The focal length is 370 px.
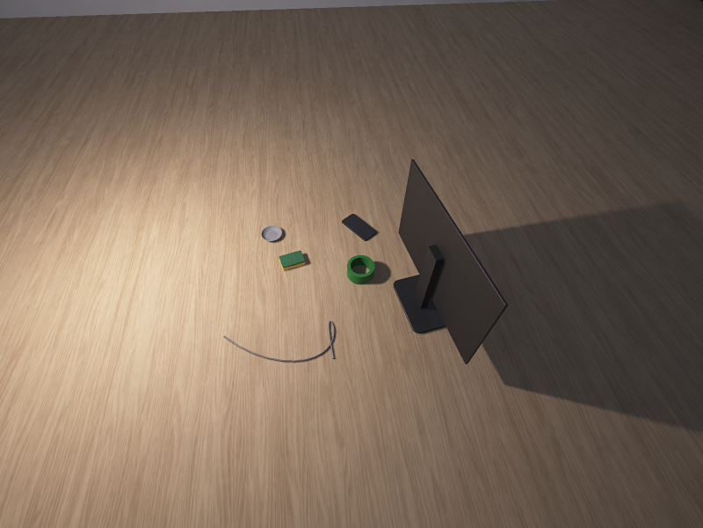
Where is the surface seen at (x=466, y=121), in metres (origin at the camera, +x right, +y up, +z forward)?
(0.622, 0.775, 1.987)

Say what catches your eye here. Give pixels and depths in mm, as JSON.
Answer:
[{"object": "sponge", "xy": [292, 260], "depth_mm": 1355}, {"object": "bowl", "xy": [271, 233], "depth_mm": 1460}, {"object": "phone", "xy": [359, 227], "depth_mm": 1483}]

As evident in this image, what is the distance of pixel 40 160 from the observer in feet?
5.632

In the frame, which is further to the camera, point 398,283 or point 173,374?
point 398,283

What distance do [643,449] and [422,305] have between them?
713mm

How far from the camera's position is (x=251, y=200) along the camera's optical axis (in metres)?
1.580

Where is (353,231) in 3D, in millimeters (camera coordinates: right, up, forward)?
(9, 132, 1471)

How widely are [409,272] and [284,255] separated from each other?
47.2 cm

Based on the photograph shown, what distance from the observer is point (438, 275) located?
1.107m

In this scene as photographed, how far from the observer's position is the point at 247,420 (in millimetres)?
1035

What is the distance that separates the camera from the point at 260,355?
1148 mm

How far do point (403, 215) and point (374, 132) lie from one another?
2.659 feet

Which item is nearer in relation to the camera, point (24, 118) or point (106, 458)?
point (106, 458)

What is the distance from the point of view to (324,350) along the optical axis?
1.160m

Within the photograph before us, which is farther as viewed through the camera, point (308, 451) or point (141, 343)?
point (141, 343)

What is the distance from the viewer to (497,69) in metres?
2.363

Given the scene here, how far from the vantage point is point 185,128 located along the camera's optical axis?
1899 millimetres

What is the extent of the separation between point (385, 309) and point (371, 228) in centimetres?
37.3
